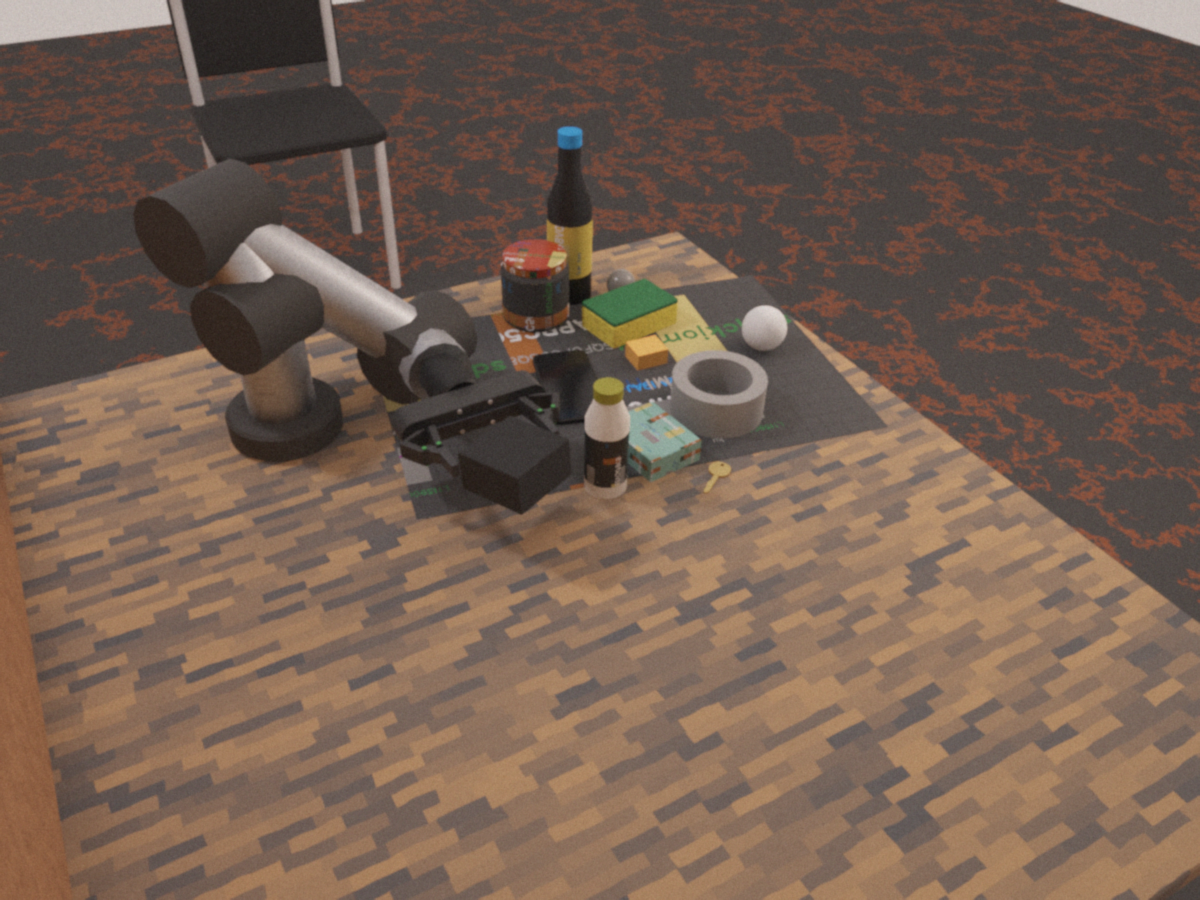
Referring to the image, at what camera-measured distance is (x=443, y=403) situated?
1.031 meters

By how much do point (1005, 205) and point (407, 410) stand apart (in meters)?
2.972

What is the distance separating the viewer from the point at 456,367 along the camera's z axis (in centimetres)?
107.3

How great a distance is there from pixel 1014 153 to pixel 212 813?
3792 mm

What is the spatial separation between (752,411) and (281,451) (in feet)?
1.712

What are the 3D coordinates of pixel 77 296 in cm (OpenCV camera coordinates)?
(-146.6, -43.1, 282.6)

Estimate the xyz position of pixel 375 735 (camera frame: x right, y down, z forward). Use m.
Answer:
(-0.185, 0.235, 0.830)

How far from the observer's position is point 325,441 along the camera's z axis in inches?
43.86

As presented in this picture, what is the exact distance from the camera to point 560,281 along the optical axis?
1.282 meters

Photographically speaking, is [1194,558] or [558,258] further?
[1194,558]

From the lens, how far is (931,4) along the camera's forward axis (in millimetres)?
5346

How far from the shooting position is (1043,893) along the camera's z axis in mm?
736

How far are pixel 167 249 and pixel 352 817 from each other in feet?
1.880

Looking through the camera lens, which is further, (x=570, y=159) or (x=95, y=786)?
(x=570, y=159)

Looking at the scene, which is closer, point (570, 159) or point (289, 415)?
point (289, 415)

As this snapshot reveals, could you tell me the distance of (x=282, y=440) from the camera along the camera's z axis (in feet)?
3.546

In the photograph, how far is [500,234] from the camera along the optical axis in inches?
124.96

